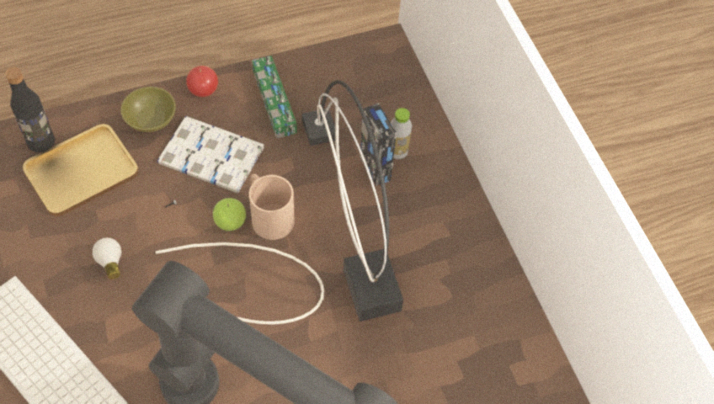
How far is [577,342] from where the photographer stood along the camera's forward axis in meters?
1.815

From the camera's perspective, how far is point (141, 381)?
1.823 meters

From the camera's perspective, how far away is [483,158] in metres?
2.030

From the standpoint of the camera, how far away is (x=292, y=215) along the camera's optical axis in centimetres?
197.5

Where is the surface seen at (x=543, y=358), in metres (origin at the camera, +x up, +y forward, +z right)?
(-0.305, 1.879, 0.362)

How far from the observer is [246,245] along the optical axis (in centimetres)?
198.2

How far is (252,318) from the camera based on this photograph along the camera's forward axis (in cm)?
190.1

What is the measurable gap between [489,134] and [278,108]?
0.478m

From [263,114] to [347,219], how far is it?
0.468m

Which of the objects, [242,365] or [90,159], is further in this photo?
[90,159]

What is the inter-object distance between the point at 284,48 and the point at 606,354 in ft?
5.574

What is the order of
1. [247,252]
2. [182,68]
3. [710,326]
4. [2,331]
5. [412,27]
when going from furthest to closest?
[182,68], [710,326], [412,27], [247,252], [2,331]

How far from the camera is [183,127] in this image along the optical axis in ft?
6.982

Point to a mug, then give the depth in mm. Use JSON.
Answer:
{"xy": [271, 199], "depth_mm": 2022}

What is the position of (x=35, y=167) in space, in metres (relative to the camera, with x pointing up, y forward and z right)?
(0.073, 2.065, -0.685)

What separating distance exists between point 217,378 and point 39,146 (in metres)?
0.672

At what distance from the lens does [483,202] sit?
2.065 meters

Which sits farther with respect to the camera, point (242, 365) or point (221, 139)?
point (221, 139)
